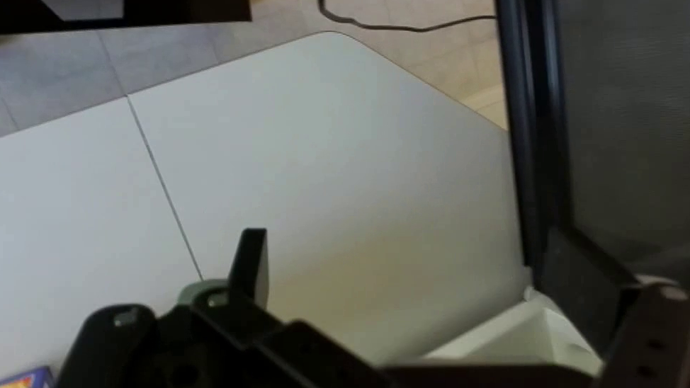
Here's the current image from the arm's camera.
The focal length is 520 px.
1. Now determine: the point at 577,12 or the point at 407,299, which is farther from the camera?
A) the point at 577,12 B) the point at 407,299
B
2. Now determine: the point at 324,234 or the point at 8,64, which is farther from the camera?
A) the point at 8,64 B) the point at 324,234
A
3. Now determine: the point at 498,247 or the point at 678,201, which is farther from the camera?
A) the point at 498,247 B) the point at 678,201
A
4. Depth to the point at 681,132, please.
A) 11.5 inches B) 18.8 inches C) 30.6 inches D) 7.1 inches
B
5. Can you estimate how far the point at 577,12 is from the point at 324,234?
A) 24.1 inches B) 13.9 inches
B
